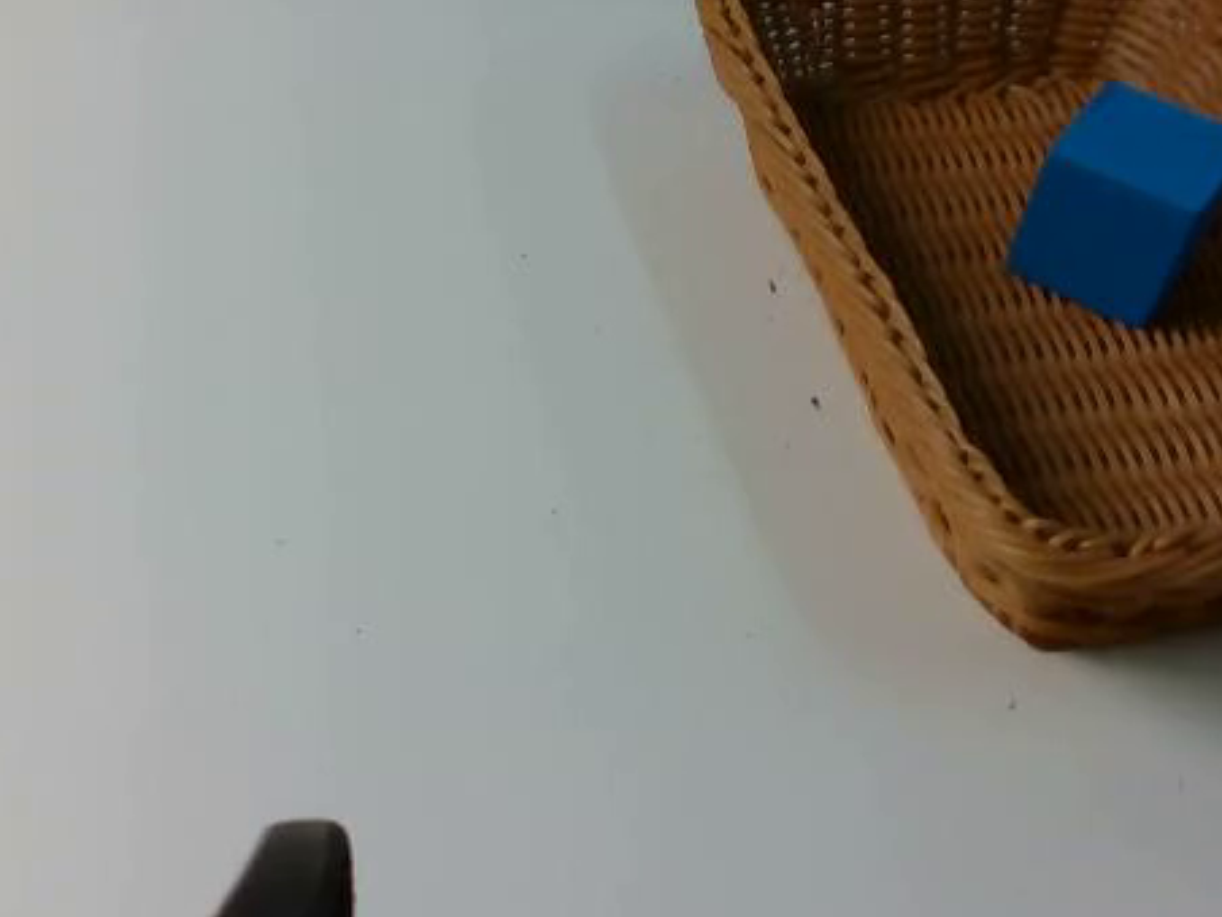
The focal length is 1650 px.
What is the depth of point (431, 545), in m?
0.503
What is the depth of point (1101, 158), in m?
0.527
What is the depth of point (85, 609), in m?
0.486
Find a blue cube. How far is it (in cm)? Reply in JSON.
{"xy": [1134, 182], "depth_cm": 51.9}
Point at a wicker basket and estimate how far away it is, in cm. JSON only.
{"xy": [1090, 466], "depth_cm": 51.2}
